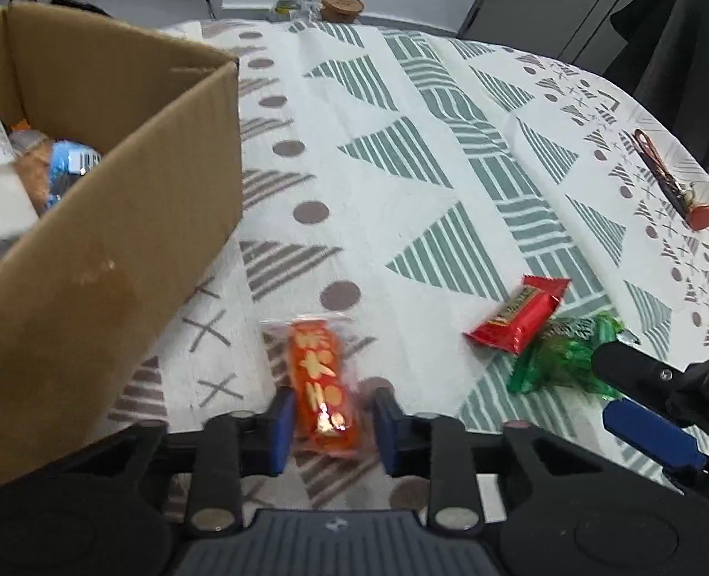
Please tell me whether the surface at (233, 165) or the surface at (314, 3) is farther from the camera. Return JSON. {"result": "surface at (314, 3)"}
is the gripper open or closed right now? it's open, with a gap between its two fingers.
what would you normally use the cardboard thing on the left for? it's normally used for storing or carrying things.
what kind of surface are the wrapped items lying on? they're on a white cloth with green and brown geometric patterns.
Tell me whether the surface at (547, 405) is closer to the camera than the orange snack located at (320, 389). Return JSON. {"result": false}
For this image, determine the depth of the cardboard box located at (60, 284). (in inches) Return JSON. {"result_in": 3.1}
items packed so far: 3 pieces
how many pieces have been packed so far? 3 pieces have been packed so far.
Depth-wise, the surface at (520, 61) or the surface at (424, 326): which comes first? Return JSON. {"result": "surface at (424, 326)"}
